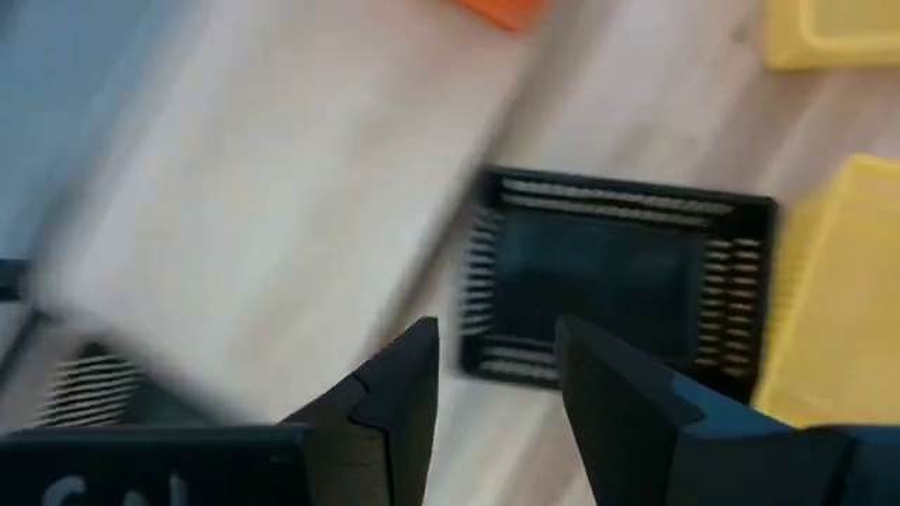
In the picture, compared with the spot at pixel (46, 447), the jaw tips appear higher.
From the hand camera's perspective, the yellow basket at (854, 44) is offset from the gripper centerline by 7.9cm up.
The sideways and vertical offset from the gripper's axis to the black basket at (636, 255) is 10.4cm right and 4.1cm down.
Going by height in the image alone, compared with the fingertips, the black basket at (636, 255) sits higher.
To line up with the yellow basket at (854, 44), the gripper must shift right.
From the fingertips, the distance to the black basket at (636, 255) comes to 20.6cm.
